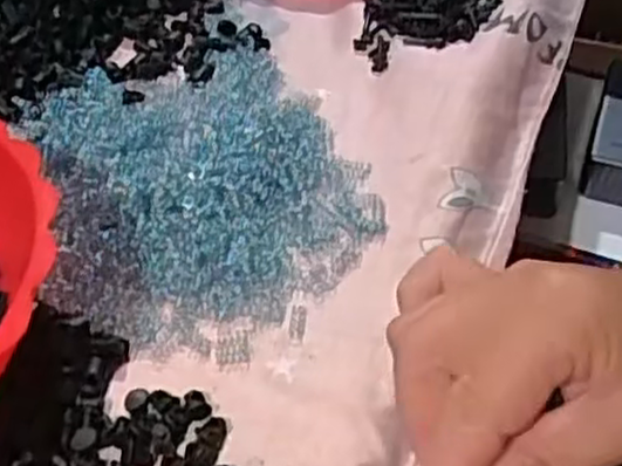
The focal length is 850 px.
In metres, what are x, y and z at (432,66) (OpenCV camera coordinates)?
(0.084, -0.115, 0.575)

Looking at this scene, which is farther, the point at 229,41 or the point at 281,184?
the point at 229,41

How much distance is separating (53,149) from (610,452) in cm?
38.9

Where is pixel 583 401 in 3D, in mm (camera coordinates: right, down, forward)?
(86, 52, 275)

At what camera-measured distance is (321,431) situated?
1.338 ft

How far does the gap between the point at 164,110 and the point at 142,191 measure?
0.09 metres

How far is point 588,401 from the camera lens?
274mm

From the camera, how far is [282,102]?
1.828ft

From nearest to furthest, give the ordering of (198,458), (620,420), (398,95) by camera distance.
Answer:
(620,420) → (198,458) → (398,95)

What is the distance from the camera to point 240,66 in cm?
58.7

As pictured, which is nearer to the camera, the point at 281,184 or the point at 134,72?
the point at 281,184

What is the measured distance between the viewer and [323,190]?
510mm

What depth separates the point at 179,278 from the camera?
469mm

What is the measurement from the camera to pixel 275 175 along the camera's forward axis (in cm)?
50.8

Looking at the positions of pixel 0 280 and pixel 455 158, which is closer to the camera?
pixel 0 280

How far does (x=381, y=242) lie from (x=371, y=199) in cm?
3.3

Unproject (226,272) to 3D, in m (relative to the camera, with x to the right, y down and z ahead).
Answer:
(-0.046, 0.021, 0.468)

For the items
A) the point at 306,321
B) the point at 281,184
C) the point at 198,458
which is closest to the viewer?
the point at 198,458

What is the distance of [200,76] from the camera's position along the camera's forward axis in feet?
1.94

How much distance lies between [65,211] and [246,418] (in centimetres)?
17.2

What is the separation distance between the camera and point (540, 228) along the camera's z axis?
0.68 m

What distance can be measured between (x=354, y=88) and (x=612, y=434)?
346 mm

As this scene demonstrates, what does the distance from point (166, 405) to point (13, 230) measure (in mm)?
128
